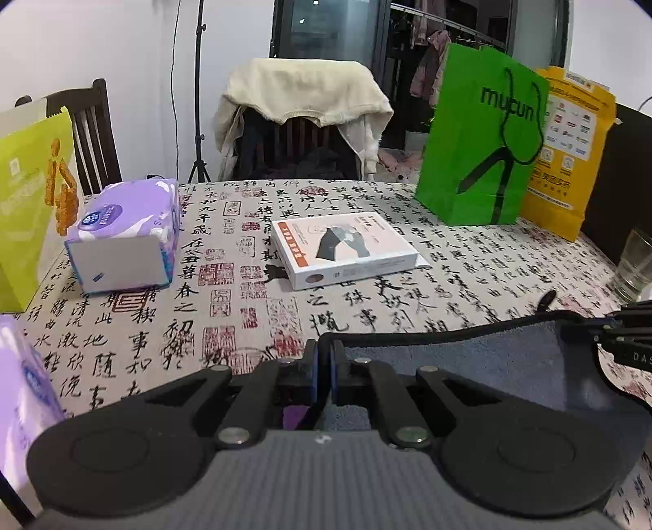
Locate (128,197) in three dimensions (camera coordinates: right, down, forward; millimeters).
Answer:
(-196, -74, 252)

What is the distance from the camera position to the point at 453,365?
0.666 feet

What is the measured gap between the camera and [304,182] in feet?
1.588

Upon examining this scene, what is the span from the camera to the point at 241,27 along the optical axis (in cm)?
112.8

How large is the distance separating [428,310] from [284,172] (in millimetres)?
1013

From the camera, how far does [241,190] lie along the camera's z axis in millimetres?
443

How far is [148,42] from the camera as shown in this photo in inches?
33.50

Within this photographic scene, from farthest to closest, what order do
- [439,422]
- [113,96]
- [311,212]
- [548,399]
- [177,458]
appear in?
[113,96], [311,212], [548,399], [439,422], [177,458]

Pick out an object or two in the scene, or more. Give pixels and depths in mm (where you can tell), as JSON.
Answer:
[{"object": "towel", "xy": [469, 367], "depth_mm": 202}, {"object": "calligraphy tablecloth", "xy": [245, 310], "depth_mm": 244}, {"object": "purple tissue pack", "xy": [126, 232], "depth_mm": 212}, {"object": "drinking glass", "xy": [636, 265]}, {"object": "lime box", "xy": [29, 204]}, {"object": "yellow bag", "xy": [571, 151], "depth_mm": 368}]

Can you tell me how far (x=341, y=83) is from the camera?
1010 millimetres

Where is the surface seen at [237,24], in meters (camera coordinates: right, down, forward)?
(-0.437, -1.242, 1.106)

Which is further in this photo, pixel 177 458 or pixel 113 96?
pixel 113 96

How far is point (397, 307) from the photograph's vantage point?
0.868 ft

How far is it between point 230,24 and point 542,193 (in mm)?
1528

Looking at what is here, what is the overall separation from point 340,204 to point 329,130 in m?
0.834

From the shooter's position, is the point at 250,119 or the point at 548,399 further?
the point at 250,119

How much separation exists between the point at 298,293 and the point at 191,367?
114mm

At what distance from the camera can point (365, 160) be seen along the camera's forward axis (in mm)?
1197
